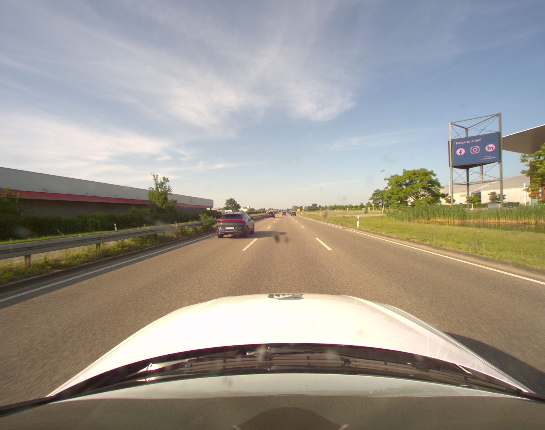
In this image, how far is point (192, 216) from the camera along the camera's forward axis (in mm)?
68075

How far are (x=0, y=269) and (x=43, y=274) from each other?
72 cm

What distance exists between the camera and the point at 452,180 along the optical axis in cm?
3320

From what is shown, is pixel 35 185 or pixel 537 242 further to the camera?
pixel 35 185

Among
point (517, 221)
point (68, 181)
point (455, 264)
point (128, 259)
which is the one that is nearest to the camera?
point (455, 264)

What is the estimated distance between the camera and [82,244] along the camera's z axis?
276 inches

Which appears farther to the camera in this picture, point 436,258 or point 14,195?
point 14,195

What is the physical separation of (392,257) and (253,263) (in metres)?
4.51

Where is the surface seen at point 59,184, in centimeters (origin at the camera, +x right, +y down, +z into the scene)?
(-3654, -518, 3914)

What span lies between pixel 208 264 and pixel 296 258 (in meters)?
2.78

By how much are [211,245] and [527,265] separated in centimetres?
1059

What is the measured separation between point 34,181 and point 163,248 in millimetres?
41513

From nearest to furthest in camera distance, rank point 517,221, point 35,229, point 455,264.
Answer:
point 455,264, point 517,221, point 35,229

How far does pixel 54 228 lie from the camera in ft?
92.8

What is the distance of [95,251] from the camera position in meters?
7.43

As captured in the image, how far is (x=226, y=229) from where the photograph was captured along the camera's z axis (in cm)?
1173

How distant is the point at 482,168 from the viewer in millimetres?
32848

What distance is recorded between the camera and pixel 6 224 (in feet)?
78.2

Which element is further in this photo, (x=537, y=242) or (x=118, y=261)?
(x=537, y=242)

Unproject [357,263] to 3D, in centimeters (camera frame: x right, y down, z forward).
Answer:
(249, 141, 625)

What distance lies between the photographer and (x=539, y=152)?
89.9 feet

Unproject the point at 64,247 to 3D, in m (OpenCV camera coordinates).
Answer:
(-5.84, 0.91, 6.43)

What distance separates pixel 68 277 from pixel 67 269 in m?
0.44
